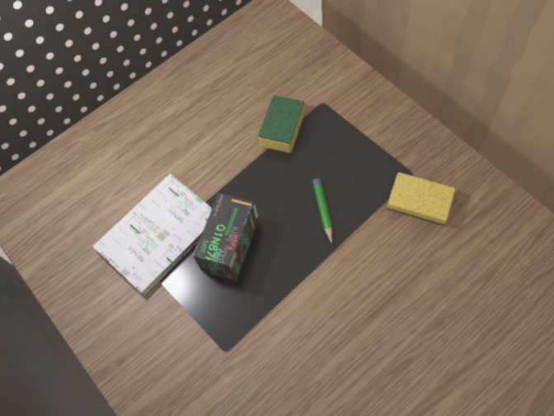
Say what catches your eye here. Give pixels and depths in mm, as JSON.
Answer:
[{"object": "book", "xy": [155, 234], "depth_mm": 1085}, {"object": "sponge", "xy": [421, 199], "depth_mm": 1067}, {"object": "box", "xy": [226, 236], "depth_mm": 1009}, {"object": "marker", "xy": [322, 208], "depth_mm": 1085}]

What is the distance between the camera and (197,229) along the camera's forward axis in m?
1.08

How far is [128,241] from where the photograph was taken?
42.63 inches

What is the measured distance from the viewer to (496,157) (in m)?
1.38

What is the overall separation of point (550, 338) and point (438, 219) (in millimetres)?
262

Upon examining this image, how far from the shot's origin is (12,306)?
1.14 metres

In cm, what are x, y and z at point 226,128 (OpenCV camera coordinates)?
(-10.3, -16.2, 120.0)

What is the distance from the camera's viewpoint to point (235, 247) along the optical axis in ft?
3.28

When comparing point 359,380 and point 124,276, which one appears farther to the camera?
point 124,276

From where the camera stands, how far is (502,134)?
1.31 meters

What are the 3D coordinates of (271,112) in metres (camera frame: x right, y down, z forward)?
(-0.011, -0.186, 1.157)

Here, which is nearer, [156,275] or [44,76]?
[156,275]

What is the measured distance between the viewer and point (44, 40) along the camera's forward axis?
1114 millimetres

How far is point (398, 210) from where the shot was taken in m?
1.08

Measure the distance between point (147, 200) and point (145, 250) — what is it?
101 mm

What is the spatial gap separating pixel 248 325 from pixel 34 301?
0.61 meters

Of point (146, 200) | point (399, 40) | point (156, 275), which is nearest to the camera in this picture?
point (156, 275)

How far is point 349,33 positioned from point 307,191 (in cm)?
61.3
